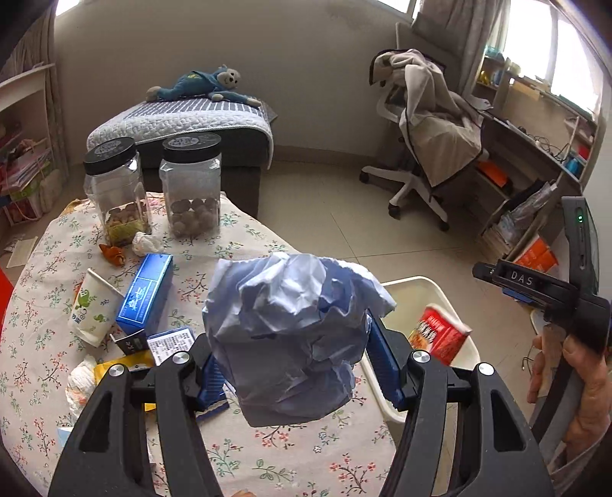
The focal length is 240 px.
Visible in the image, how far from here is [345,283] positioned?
0.09 meters

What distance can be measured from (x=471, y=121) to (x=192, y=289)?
1.31m

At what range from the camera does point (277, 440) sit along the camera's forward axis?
0.19 metres

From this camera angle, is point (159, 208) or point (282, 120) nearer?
point (159, 208)

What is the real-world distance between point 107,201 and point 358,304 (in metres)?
0.38

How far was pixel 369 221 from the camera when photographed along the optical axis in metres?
1.00

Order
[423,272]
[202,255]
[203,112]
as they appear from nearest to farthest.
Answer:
[202,255]
[203,112]
[423,272]

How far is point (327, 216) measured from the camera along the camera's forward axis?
95.7 centimetres

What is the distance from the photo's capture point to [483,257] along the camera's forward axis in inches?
41.04

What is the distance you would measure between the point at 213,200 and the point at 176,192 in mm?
63

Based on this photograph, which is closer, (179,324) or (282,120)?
(179,324)

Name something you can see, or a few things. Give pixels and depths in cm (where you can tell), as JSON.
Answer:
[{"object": "crumpled pale blue paper ball", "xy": [290, 328], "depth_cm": 7.2}, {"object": "blue box", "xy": [145, 294], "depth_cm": 22.4}, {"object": "floral table", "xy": [245, 237], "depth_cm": 40.9}, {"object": "white bin", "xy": [419, 284], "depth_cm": 41.1}, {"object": "paper cup", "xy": [89, 305]}]

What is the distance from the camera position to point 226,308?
0.254 feet

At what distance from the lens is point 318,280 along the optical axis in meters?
0.08

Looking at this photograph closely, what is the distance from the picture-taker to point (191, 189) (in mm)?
314

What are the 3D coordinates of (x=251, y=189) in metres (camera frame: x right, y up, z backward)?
(-0.147, 0.189, -0.677)

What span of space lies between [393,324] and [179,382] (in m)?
0.48

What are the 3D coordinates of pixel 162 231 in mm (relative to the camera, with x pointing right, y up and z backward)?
(-247, 39, -369)
